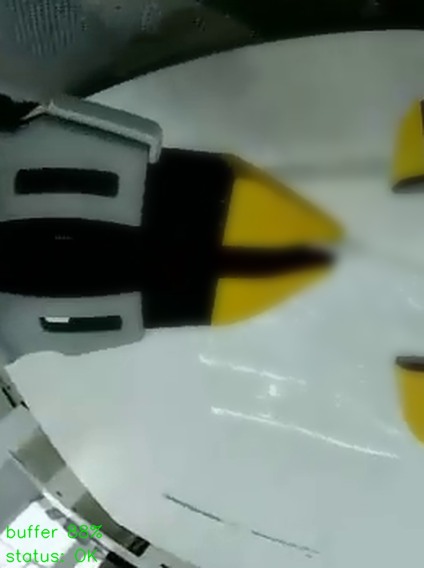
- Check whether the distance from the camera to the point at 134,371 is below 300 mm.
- no
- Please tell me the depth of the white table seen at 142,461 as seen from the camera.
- Maybe 495 mm.
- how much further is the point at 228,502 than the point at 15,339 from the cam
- 318 mm behind.
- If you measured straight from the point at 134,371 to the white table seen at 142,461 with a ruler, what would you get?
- Around 236 mm.
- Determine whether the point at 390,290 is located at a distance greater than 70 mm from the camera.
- yes
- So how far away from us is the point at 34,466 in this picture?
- 3306 mm or so.
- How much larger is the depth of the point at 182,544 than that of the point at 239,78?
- That's about 585 mm.
